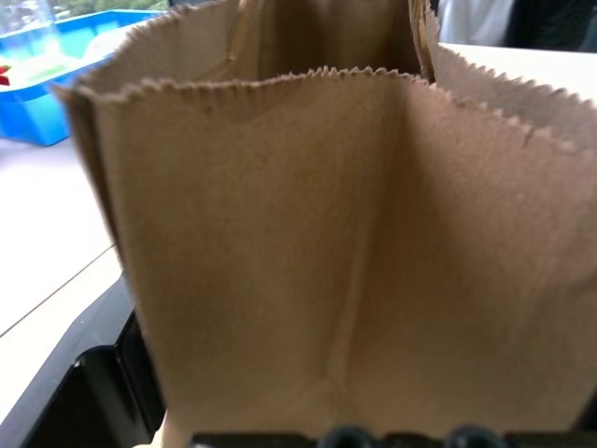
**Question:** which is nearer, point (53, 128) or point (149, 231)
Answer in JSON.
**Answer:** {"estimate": "point (149, 231)"}

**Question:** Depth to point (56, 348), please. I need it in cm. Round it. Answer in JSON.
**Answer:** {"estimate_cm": 6}

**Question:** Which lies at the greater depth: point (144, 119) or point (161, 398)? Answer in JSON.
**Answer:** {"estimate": "point (161, 398)"}

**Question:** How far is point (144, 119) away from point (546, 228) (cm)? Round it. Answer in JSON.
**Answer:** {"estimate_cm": 6}

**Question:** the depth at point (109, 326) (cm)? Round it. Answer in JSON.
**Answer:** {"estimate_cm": 6}

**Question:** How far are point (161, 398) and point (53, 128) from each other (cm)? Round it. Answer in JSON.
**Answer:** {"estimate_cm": 35}

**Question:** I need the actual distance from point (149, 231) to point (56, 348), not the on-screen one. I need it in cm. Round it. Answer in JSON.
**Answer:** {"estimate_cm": 3}

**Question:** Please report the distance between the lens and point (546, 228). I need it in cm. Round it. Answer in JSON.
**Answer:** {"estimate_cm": 5}

